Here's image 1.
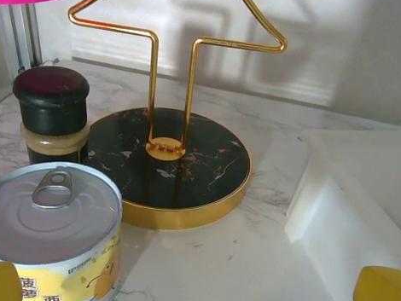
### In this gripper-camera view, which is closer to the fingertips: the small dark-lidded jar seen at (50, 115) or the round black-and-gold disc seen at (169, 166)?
the small dark-lidded jar

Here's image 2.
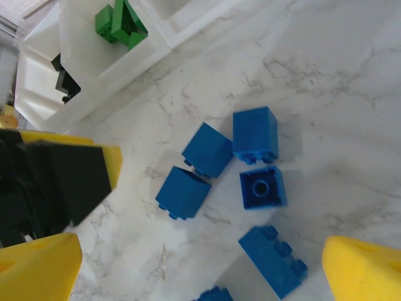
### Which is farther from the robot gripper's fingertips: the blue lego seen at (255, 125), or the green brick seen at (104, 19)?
the green brick

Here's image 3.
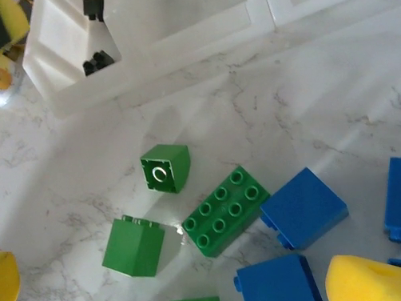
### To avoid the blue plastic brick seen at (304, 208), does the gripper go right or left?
left

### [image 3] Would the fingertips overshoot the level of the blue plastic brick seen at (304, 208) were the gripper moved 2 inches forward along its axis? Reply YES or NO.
NO

